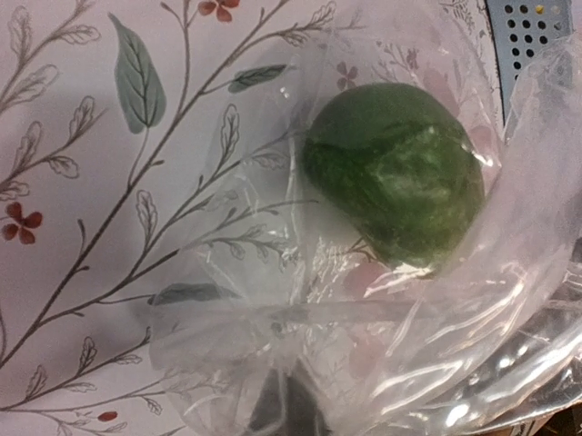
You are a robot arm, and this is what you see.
Depth estimate for the spot at (179, 376), please.
[a] 3.5 centimetres
[b] 10.2 centimetres
[c] 6.0 centimetres
[d] 17.3 centimetres

b

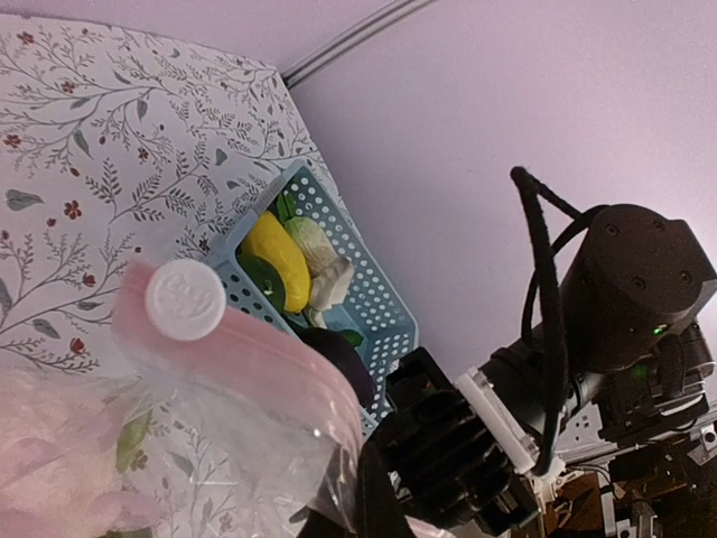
Depth estimate for the spot at (392, 15), please.
[a] 61.7 centimetres
[b] 134.2 centimetres

a

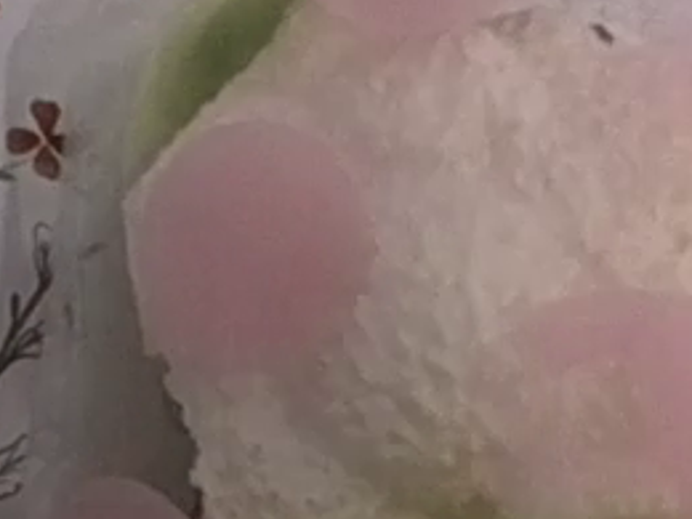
Depth estimate for the spot at (419, 326), please.
[a] 9.1 centimetres
[b] 5.2 centimetres
[c] 3.0 centimetres

a

